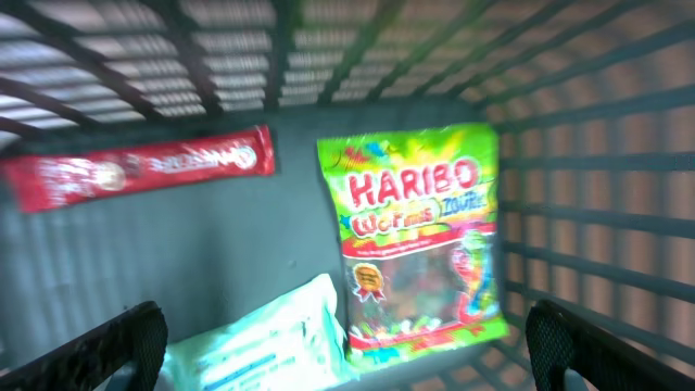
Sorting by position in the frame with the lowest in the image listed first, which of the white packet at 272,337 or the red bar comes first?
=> the white packet
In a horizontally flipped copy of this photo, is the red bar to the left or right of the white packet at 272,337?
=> right
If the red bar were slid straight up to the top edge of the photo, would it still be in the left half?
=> yes
